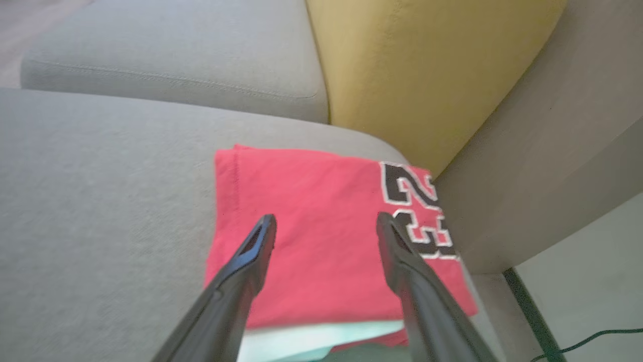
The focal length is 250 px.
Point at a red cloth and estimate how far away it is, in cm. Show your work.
Position in the image: (324, 194)
Edge pixels: (324, 322), (335, 155)
Size in pixels = √((335 − 324)² + (322 − 155)²) = 167 px
True size ≈ 13.7 cm
Distance = focal length × true size ÷ size in pixels = 250 × 13.7 ÷ 167 = 20.5 cm
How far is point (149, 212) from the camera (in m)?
0.201
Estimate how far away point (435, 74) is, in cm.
40.0
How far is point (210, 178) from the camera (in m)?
0.243
